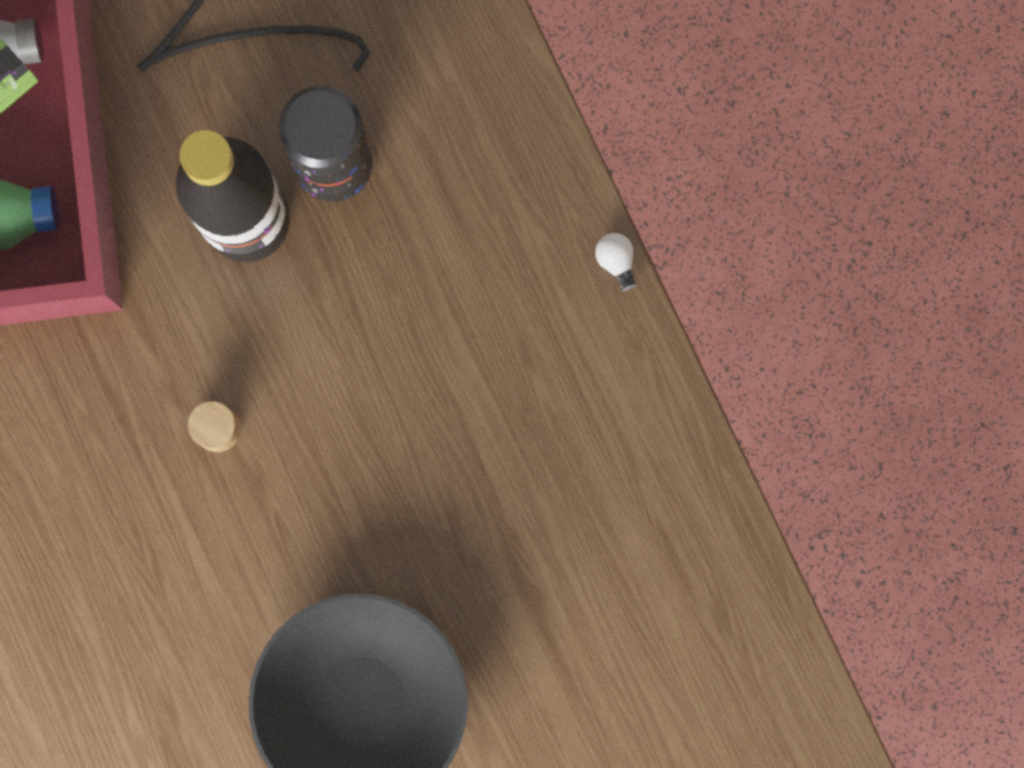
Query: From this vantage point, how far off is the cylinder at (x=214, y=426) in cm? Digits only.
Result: 160
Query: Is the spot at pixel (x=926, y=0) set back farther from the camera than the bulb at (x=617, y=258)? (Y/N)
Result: Y
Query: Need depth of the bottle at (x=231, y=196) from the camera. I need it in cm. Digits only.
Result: 148
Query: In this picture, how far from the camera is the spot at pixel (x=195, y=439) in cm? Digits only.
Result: 160
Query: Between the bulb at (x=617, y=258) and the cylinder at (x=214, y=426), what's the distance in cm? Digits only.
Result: 29
